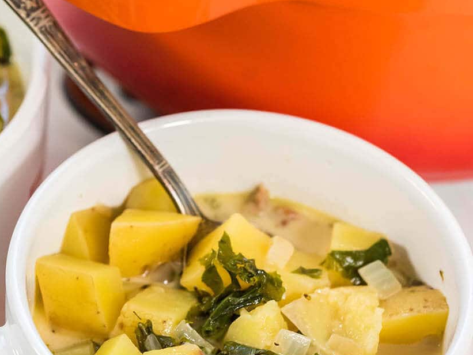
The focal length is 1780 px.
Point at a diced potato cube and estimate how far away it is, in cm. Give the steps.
Location: (339, 319)
Edge pixels: (283, 306), (379, 329)
Size in the image = sqrt((379 - 283)**2 + (329 - 306)**2) = 99 px
Physical size ~ 2.4 cm
Depth = focal length * physical size / size in the image = 1780 * 2.4 / 99 = 43.2 cm
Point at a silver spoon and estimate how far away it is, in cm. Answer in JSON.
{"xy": [61, 45], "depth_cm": 47.1}
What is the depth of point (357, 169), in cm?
46.9
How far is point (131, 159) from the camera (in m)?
0.476
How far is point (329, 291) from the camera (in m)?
0.445
